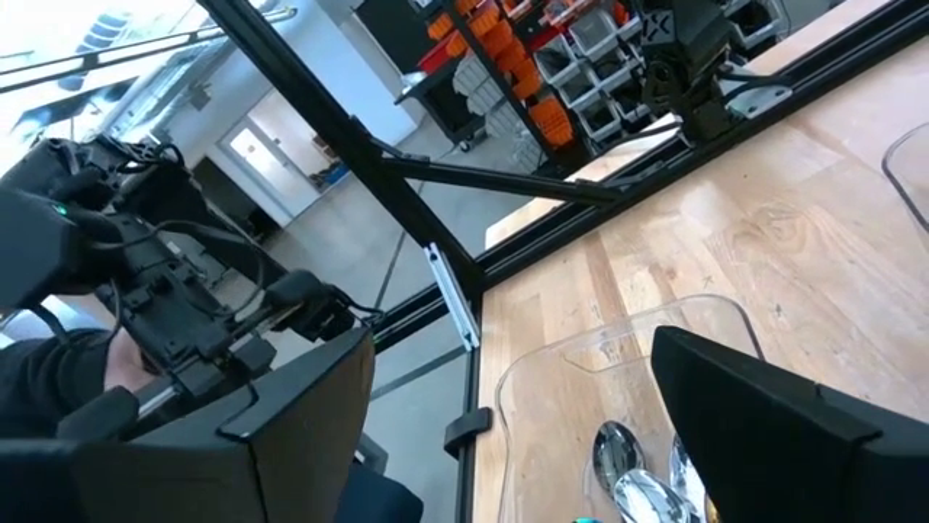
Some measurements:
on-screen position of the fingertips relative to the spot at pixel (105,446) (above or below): above
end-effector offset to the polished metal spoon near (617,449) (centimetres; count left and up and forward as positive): (-9.9, -19.0, +17.6)
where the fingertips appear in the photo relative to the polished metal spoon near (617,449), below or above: above
